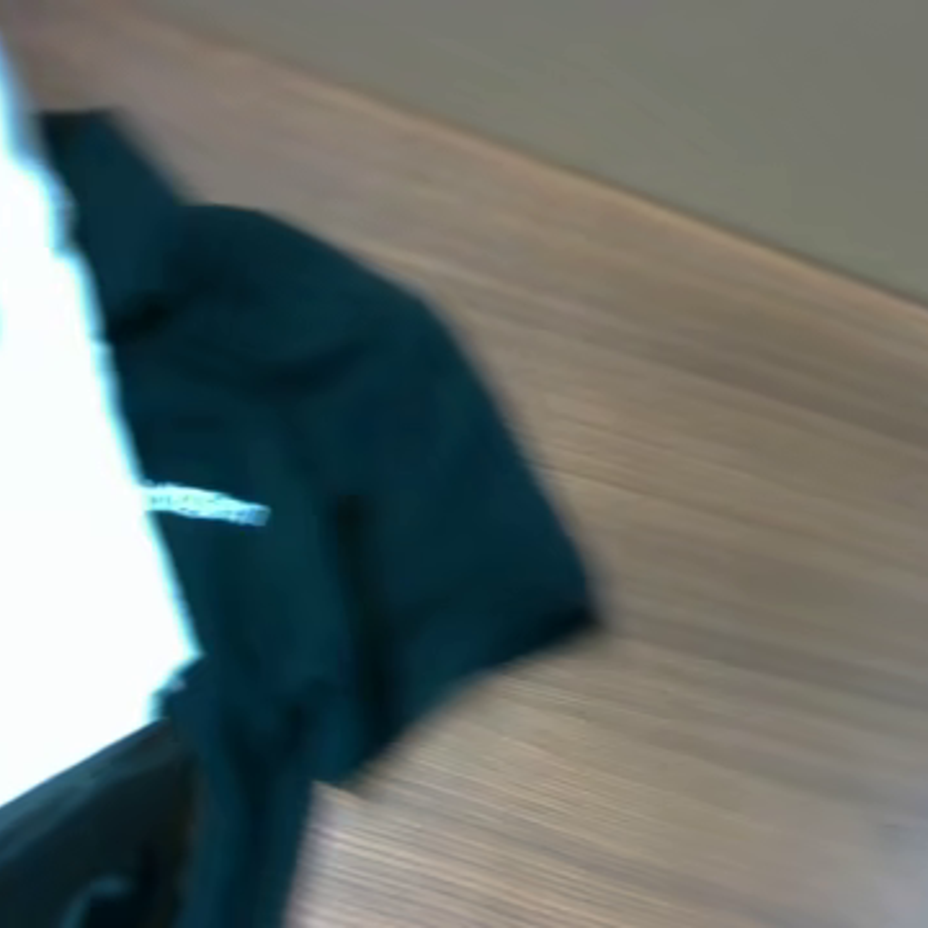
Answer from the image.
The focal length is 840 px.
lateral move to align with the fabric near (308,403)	left by 12 cm
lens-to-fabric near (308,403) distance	35 cm
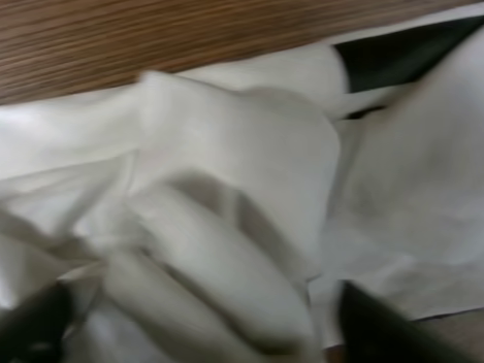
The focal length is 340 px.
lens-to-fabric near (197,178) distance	12 cm
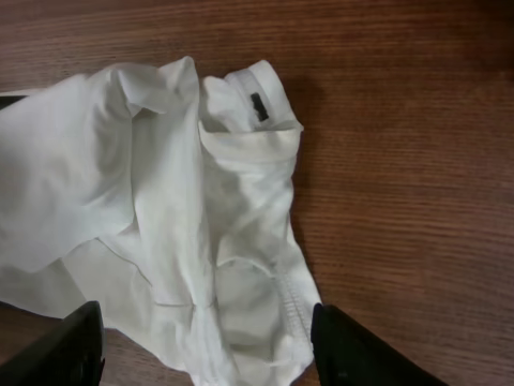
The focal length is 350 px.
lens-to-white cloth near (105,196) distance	17 cm
